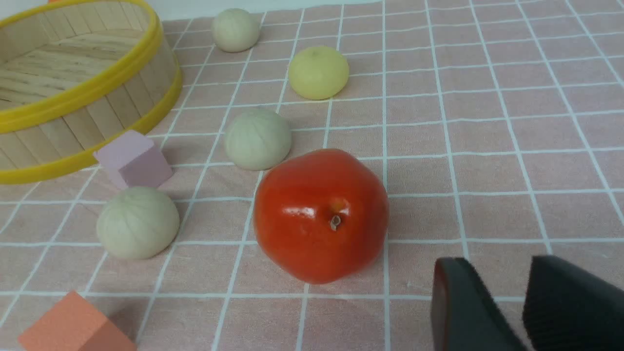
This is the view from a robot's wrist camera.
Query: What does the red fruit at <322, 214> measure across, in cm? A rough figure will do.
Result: Around 8 cm across.
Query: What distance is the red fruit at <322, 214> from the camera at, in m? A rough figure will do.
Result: Maybe 0.22 m.
